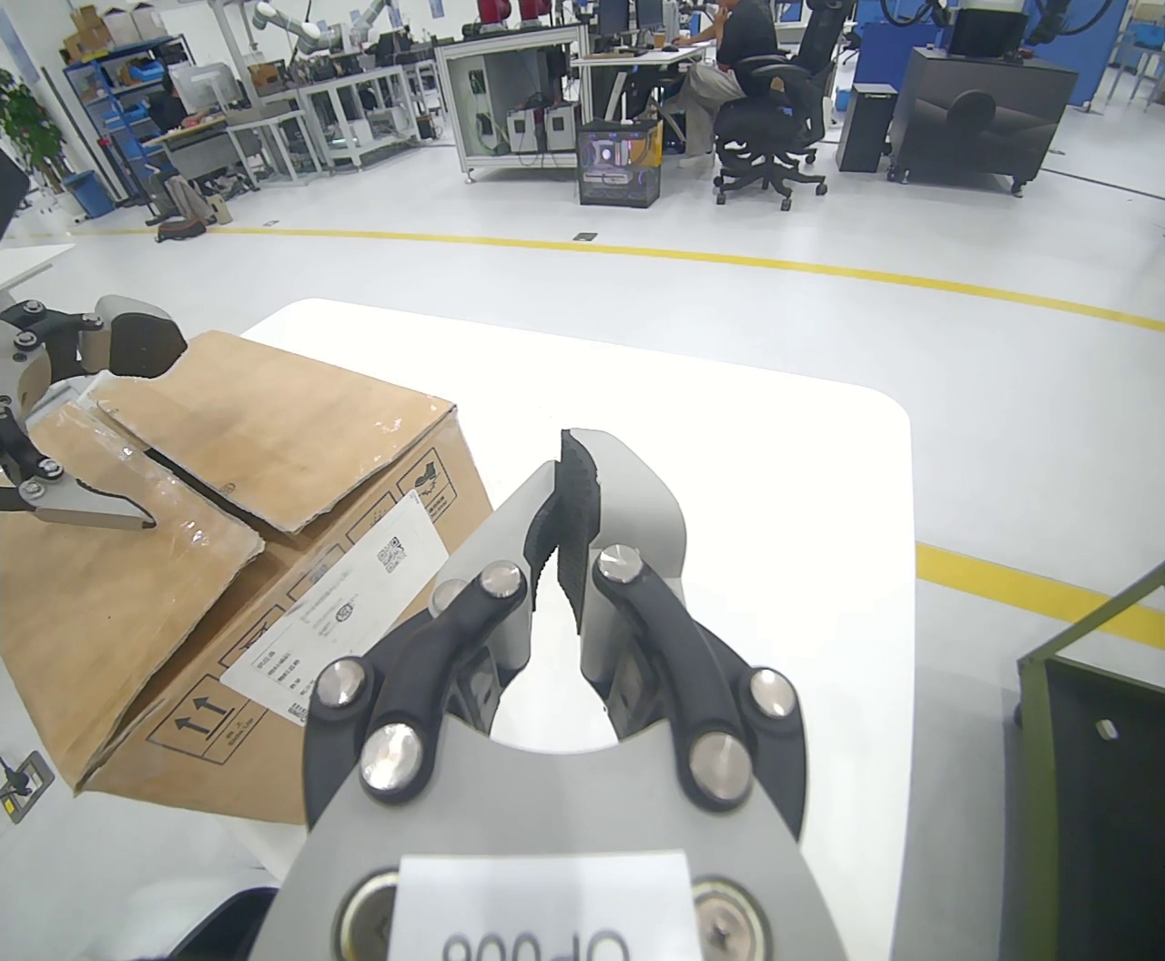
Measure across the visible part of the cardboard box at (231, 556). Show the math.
Physical size: about 28.9 cm
Opposite edges: (156, 802), (293, 355)
Size in pixels = sqrt((293 - 156)^2 + (802 - 355)^2) = 468 px
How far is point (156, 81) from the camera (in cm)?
367.1
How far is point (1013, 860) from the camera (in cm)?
60.9
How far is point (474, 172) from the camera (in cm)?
343.2
